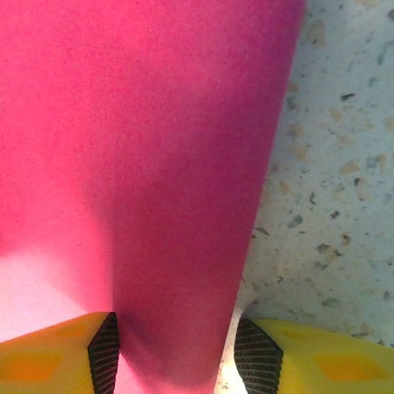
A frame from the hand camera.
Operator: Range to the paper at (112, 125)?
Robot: 78 mm
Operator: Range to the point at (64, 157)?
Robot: 86 mm
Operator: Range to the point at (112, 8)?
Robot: 69 mm
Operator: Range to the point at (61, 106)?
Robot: 81 mm
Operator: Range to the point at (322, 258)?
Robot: 78 mm
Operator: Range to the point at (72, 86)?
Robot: 78 mm
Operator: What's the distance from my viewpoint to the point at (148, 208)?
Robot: 83 mm
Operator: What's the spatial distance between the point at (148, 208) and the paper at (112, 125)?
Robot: 20 mm
